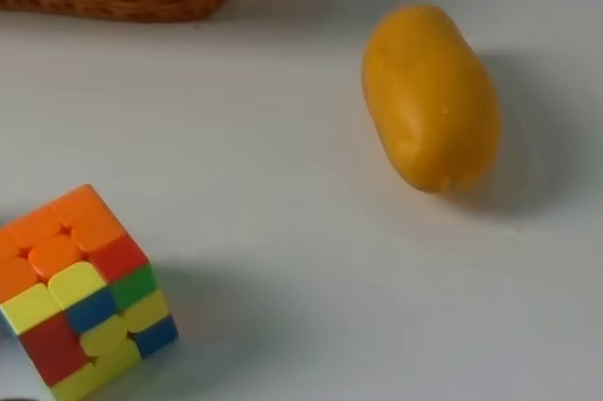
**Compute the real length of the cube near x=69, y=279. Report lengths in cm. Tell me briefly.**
The longest side of the cube near x=69, y=279 is approximately 7.5 centimeters.

